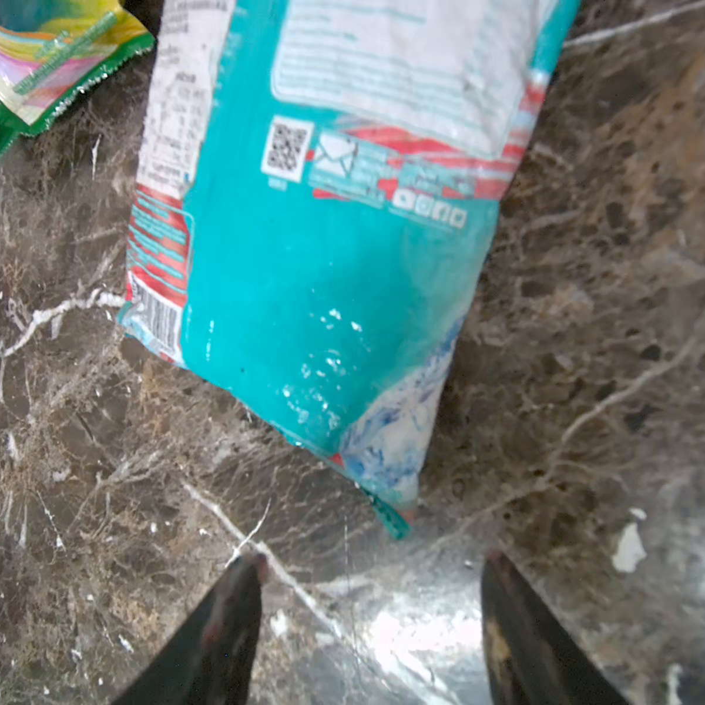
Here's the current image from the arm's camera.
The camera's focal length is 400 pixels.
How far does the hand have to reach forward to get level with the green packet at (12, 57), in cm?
12.2 centimeters.
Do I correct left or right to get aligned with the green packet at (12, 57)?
Left.
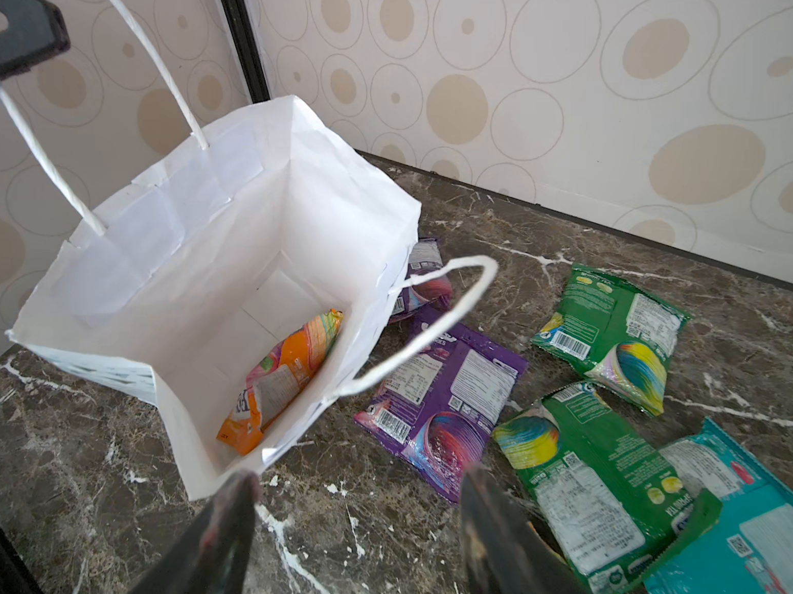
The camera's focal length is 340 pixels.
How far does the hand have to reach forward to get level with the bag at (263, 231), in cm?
23.3 centimeters.
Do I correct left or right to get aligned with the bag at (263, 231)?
Left.
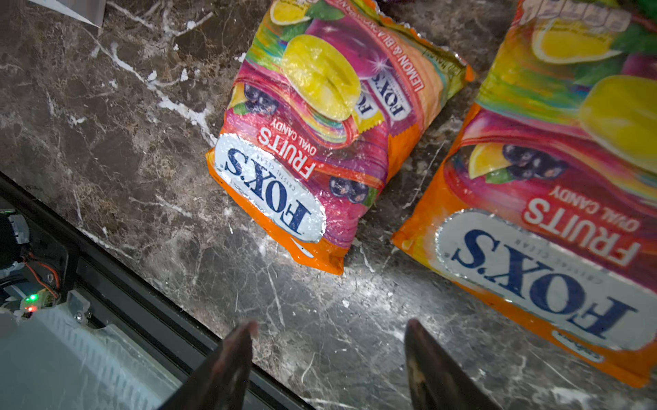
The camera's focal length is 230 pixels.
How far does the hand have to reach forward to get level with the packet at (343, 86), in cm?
7.4 centimeters.
